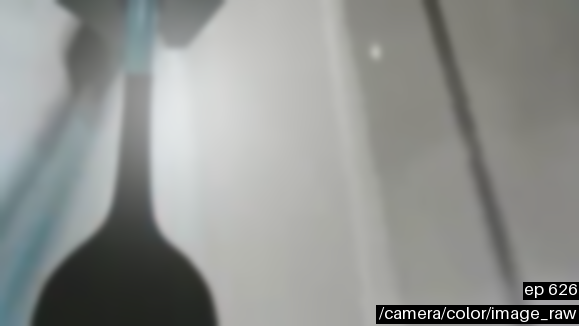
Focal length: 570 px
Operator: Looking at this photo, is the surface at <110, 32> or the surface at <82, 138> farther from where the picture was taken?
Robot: the surface at <82, 138>
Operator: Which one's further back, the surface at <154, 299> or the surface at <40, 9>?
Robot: the surface at <40, 9>
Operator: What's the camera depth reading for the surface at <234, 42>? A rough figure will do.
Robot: 7 inches
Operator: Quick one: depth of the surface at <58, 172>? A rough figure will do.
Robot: 7 inches
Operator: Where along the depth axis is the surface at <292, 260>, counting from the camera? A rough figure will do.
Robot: 7 inches
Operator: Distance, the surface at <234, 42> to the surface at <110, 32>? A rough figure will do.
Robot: 4 inches
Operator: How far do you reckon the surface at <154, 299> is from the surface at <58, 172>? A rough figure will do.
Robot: 4 inches
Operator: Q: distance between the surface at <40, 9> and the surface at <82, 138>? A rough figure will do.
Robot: 2 inches
